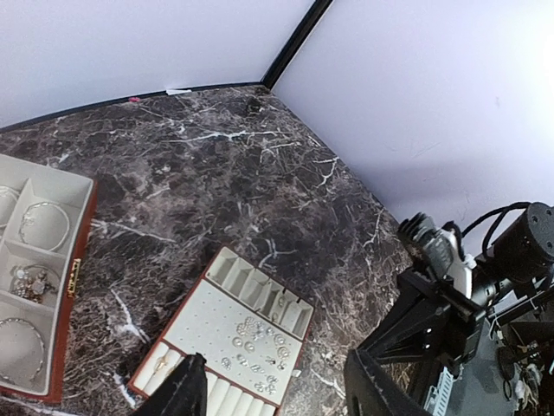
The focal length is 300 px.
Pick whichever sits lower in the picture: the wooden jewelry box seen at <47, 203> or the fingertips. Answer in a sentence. In the picture, the fingertips appear lower than the wooden jewelry box seen at <47, 203>.
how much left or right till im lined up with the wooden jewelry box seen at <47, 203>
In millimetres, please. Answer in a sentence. The horizontal offset in the image from the tool tip to the wooden jewelry box seen at <47, 203> is 271 mm left.
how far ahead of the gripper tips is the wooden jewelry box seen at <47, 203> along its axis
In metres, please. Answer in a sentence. Looking down the gripper's axis, the fingertips are behind the wooden jewelry box seen at <47, 203> by 0.20 m.
